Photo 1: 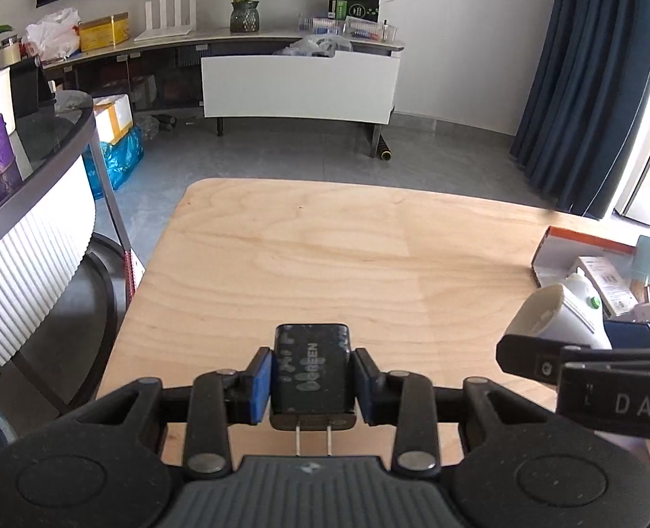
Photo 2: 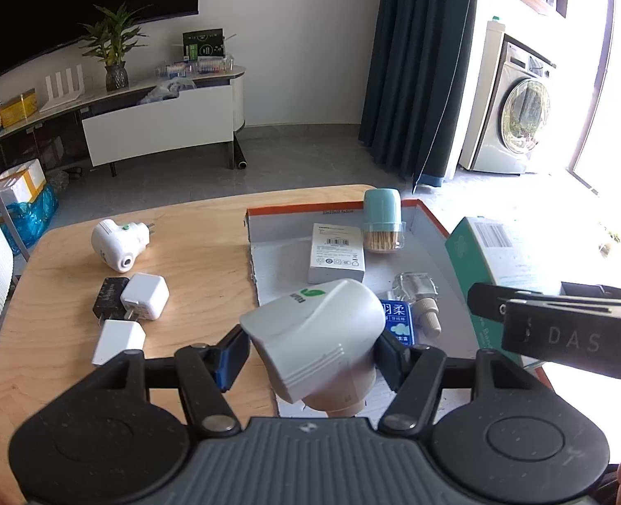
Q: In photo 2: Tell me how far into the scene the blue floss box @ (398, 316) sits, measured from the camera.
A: Around 0.263 m.
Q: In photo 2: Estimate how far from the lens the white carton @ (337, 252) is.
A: That's 0.334 m.
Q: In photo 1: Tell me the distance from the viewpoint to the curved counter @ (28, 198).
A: The camera is 0.280 m from the curved counter @ (28, 198).
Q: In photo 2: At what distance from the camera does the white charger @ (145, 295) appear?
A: Looks like 0.268 m.
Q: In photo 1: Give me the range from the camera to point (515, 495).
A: Roughly 0.046 m.
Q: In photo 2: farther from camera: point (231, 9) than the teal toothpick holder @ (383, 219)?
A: Yep.
